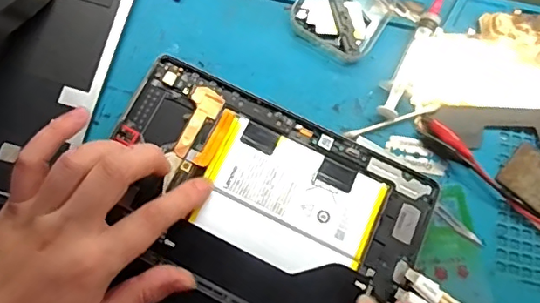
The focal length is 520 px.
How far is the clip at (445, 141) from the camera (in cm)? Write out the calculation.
Edges: (419, 117), (472, 159)
Actual span: about 4.6 cm
Span in pixels = sqrt((472 - 419)^2 + (159 - 117)^2) = 68 px
Distance from the camera = focal length * actual span / span in pixels = 520 * 4.6 / 68 = 35.2 cm
